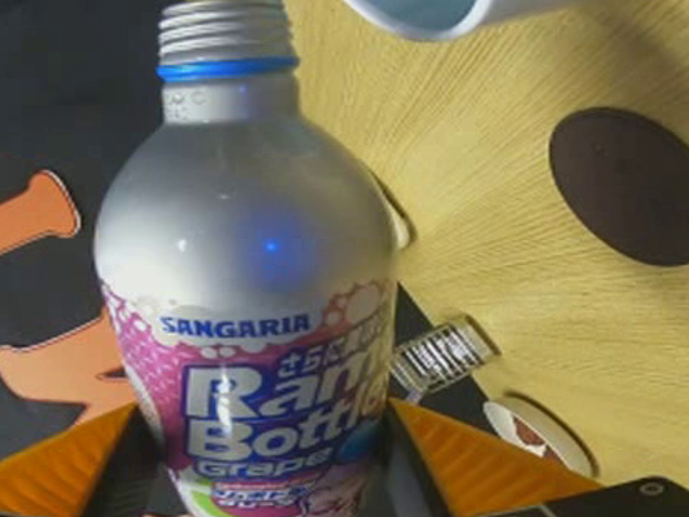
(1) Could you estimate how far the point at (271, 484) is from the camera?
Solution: Its depth is about 4.3 inches.
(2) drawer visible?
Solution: No.
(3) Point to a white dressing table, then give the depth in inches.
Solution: I can't answer that: there isn't a white dressing table in the photo.
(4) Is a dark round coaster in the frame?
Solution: Yes.
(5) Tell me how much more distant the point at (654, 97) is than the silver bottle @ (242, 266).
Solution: The point at (654, 97) is 2.1 inches farther back.
